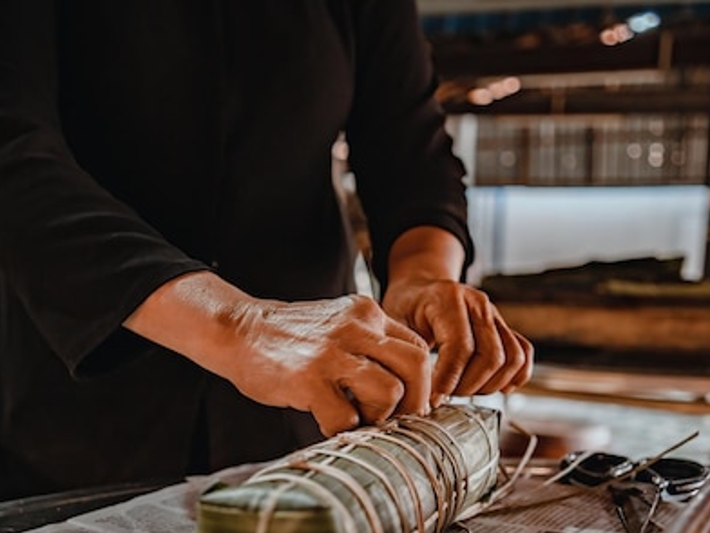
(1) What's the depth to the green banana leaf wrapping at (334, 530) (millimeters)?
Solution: Roughly 784 millimeters.
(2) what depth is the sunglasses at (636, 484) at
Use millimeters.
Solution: About 1065 millimeters.
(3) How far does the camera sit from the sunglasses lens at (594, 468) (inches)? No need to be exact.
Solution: That's 44 inches.
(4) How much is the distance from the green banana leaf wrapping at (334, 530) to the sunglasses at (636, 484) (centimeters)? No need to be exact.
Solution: roughly 36 centimeters
